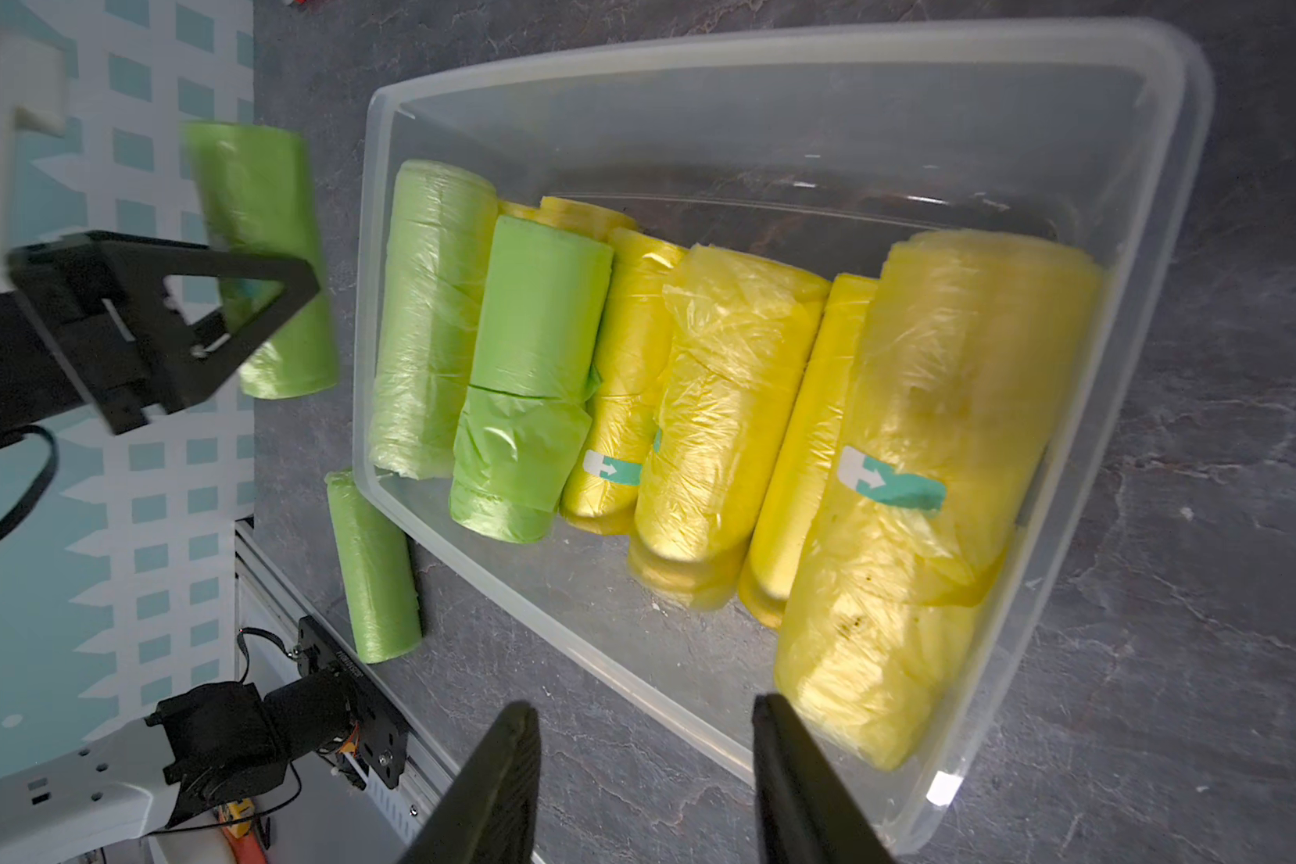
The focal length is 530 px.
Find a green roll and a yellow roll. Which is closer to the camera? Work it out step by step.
Green roll: at (368, 538), depth ≈ 41.0 cm
Yellow roll: at (968, 355), depth ≈ 12.4 cm
Compare the depths: 12.4 < 41.0
Answer: yellow roll
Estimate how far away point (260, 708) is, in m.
0.462
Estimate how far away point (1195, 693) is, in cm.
17.2
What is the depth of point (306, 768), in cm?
61.8
